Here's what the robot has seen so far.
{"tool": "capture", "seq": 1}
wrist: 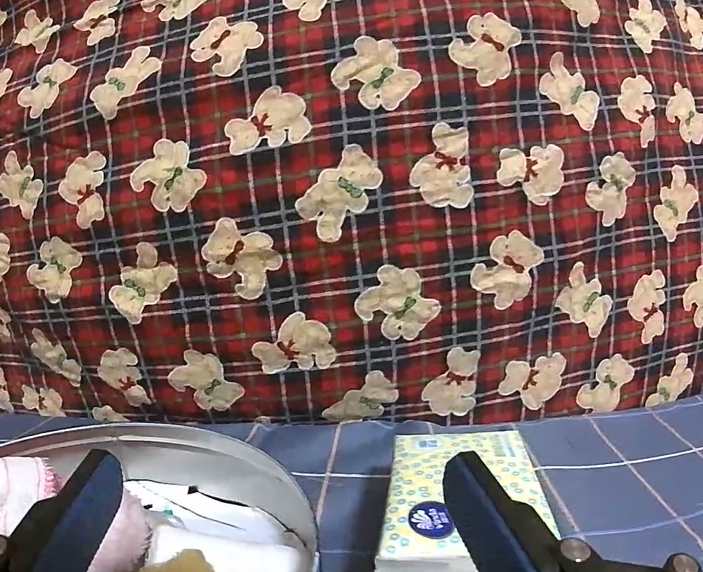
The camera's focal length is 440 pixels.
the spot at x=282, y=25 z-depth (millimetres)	360
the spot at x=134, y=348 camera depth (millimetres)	408
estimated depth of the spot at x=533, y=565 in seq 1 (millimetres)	66
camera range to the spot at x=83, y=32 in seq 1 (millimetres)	371
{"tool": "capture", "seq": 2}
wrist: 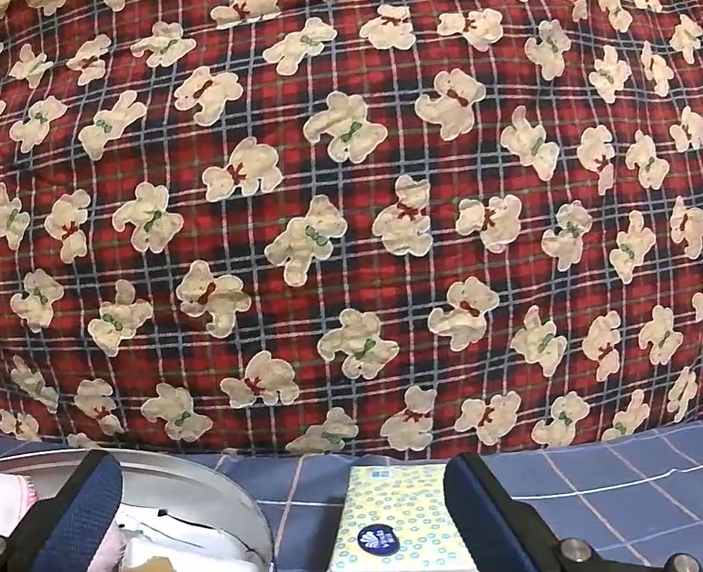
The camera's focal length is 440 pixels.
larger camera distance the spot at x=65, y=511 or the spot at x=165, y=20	spot at x=165, y=20
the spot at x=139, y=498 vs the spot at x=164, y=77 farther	spot at x=164, y=77
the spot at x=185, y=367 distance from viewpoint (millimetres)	412
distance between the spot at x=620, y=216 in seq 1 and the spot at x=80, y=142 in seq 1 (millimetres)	556
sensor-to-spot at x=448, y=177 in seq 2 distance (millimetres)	419
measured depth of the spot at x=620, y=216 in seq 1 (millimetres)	398
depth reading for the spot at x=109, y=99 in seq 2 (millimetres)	399
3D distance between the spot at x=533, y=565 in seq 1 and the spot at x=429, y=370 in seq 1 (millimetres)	356
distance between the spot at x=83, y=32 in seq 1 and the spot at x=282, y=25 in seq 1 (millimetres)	236
